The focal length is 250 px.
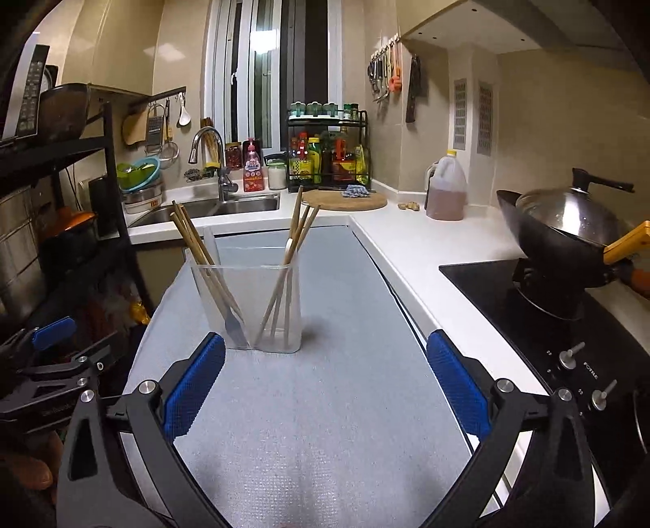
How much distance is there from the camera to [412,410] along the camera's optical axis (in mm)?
265

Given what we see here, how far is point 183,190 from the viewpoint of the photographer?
3.907ft

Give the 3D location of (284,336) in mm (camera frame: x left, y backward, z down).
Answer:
(58, -356, 105)

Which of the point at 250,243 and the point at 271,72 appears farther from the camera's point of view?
the point at 271,72

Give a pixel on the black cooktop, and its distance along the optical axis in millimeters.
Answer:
(528, 309), 335 millimeters

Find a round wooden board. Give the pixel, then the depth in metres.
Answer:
(345, 200), 0.926 metres

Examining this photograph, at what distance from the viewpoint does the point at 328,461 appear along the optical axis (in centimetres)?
21.2

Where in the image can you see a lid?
(567, 210)

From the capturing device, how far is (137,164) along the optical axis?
100.8 centimetres

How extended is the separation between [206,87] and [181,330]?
4.419 feet

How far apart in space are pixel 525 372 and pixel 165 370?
1.716 ft

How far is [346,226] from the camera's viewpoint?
2.670ft

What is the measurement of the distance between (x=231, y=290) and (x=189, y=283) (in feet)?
0.962

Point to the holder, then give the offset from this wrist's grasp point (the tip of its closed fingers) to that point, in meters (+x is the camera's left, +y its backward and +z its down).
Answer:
[248,305], offset (0.106, -0.200, 0.017)

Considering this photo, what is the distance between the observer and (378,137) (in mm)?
1024

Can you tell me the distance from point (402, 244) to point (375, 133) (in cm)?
73.3

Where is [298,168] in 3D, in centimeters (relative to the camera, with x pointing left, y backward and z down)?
(12.3, -110.8, -45.7)

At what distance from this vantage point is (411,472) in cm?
19.1

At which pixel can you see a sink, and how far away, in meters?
(228, 205), 1.107 meters

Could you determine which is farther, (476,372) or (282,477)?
(282,477)

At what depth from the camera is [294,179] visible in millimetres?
1133

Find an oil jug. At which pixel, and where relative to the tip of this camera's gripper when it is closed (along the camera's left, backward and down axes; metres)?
(447, 191), offset (-0.414, -0.614, -0.288)
